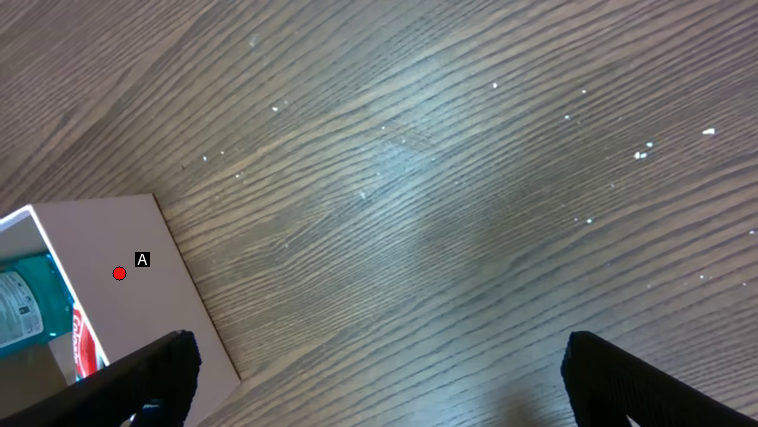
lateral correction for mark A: left
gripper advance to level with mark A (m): 0.158
